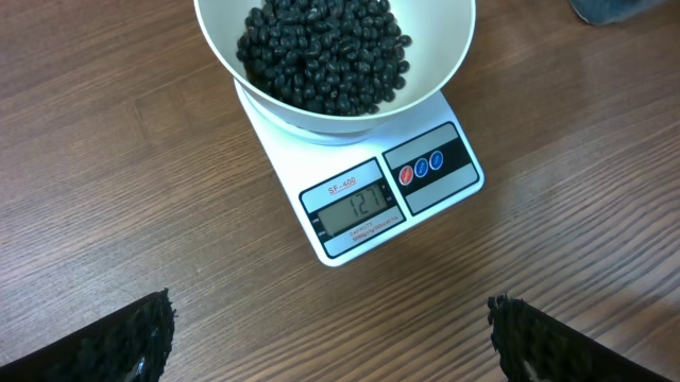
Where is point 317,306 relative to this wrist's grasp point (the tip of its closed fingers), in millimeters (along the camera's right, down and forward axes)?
(-18, 54, 169)

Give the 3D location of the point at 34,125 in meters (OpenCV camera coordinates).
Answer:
(-0.240, -0.052, 0.266)

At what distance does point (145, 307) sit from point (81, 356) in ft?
0.065

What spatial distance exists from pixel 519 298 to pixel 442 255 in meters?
0.074

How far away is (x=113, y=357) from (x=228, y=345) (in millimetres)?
200

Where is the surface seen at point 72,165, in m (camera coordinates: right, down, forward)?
(-0.208, -0.021, 0.264)

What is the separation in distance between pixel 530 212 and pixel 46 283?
38.6cm

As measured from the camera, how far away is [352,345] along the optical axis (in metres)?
0.262

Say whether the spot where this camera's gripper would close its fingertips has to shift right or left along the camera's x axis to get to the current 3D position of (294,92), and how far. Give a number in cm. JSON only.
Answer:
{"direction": "left", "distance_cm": 3.1}

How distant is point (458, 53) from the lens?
8.11 inches

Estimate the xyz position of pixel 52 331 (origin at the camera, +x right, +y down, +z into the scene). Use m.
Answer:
(-0.203, 0.098, 0.240)

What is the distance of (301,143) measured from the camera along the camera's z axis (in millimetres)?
265

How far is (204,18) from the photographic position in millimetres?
190

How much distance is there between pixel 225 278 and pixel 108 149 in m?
0.138

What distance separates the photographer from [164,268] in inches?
10.11

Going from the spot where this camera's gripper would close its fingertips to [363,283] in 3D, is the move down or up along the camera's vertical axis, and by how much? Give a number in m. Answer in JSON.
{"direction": "down", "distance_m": 0.039}

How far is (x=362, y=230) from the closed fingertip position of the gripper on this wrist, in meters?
0.169

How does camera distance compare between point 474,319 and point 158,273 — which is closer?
point 158,273

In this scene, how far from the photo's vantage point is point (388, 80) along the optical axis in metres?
0.255

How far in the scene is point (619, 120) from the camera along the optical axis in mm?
332

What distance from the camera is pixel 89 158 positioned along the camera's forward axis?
266 mm

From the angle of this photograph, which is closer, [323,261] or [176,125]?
[323,261]

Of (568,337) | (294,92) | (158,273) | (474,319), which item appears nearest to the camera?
(568,337)

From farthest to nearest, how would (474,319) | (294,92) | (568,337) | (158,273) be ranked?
1. (474,319)
2. (158,273)
3. (294,92)
4. (568,337)

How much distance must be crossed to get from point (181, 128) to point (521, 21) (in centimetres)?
33.7

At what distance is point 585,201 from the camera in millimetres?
310
